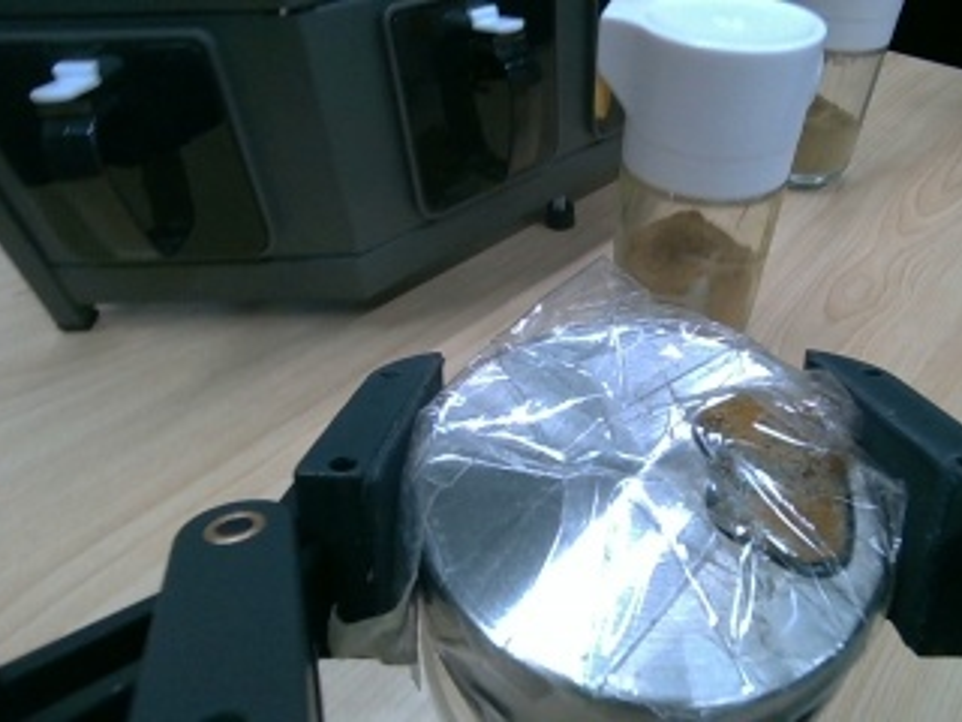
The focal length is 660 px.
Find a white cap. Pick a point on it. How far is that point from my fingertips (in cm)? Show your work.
Where the fingertips would meet: at (608, 405), depth ~ 11.4 cm
White cap: at (710, 64), depth ~ 19.7 cm
Ahead = object depth - fingertip depth = 19.7 - 11.4 = 8.3 cm
Right of the fingertips ~ 3.8 cm
Down from the fingertips ~ -9.7 cm
Total distance = sqrt(ahead**2 + right**2 + down**2) = sqrt(8.3**2 + 3.8**2 + (-9.7)**2) = 13.3 cm
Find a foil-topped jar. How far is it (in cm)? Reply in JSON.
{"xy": [626, 606], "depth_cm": 6.9}
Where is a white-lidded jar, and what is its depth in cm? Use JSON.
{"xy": [816, 160], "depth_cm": 38.8}
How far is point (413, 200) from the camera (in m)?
0.27
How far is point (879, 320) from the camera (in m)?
0.32
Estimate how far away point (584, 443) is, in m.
0.08
